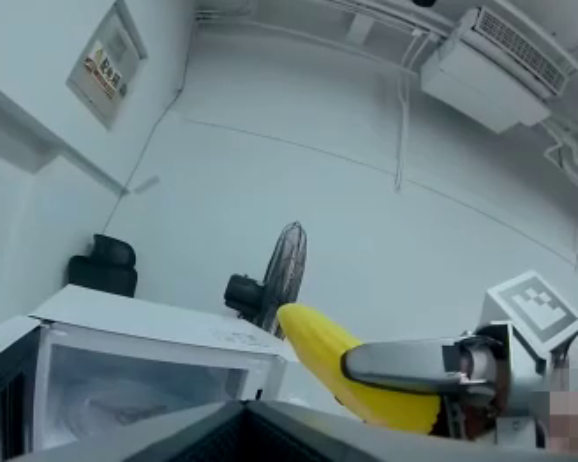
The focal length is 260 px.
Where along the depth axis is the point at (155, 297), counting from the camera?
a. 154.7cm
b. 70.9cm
a
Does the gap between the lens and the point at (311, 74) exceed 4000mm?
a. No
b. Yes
a
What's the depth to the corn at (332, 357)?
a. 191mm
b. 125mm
a
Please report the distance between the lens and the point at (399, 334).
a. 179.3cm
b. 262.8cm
a
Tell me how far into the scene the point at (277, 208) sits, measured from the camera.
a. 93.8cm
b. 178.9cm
b
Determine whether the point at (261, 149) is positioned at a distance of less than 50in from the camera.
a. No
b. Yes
a
